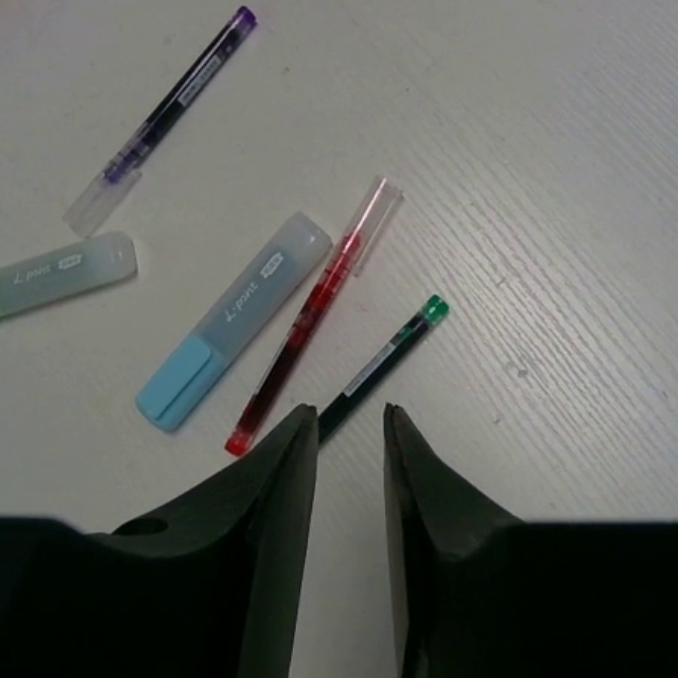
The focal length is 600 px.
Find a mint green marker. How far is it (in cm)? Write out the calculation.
Position in the image: (93, 263)
Edge pixels: (19, 263), (33, 306)
Apparent size = √((33 - 19)² + (306 - 263)²) = 45 px
Actual size ≈ 2.2 cm
Distance from the camera = focal length × actual size / apparent size = 600 × 2.2 / 45 = 29.3 cm
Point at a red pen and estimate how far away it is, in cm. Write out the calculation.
Position in the image: (382, 200)
Edge pixels: (233, 454), (391, 185)
Apparent size = √((391 - 233)² + (454 - 185)²) = 312 px
Actual size ≈ 14.2 cm
Distance from the camera = focal length × actual size / apparent size = 600 × 14.2 / 312 = 27.3 cm
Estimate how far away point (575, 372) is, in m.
0.249
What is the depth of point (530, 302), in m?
0.257
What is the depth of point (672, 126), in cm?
25.6
